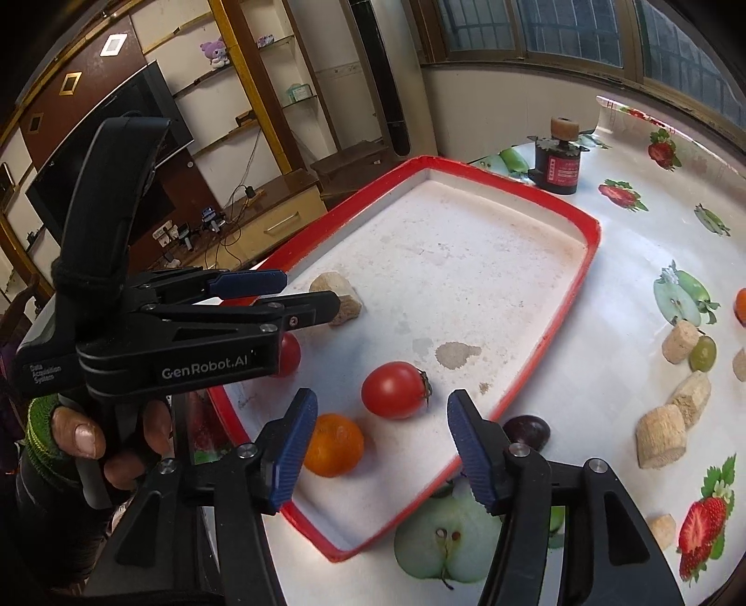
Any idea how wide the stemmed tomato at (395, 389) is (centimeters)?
4 cm

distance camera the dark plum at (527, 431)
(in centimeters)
12 cm

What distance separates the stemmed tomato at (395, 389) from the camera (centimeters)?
14 cm

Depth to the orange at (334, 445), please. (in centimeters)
13 cm

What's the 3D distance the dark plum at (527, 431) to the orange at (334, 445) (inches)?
4 in

